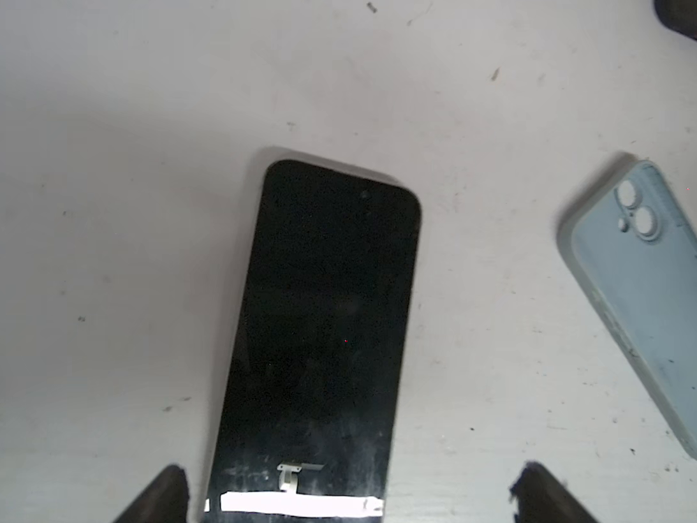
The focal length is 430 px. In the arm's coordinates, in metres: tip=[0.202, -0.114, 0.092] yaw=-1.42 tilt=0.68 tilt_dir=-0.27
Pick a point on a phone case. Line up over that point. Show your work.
Phone case: pixel (635, 255)
Spot straight below the gripper: (281, 408)
Gap right in the picture ≈ 0.193 m
Gap up in the picture ≈ 0.063 m
Picture right, in the arm's axes = (cos(yaw), sin(yaw)) = (cos(-1.42), sin(-1.42)) = (0.150, -0.989)
Picture up, in the arm's axes = (-sin(yaw), cos(yaw)) = (0.989, 0.150)
Move = gap right × picture right + gap up × picture up = 0.193 × (0.150, -0.989) + 0.063 × (0.989, 0.150) = (0.091, -0.181) m
Target = tip + move = (0.202, -0.114) + (0.091, -0.181) = (0.293, -0.295) m
Distance to move = √(0.091² + (-0.181)²) = 0.203 m
Lined up before moving (within 0.02 m)? 0.203 ≥ 0.02, so no
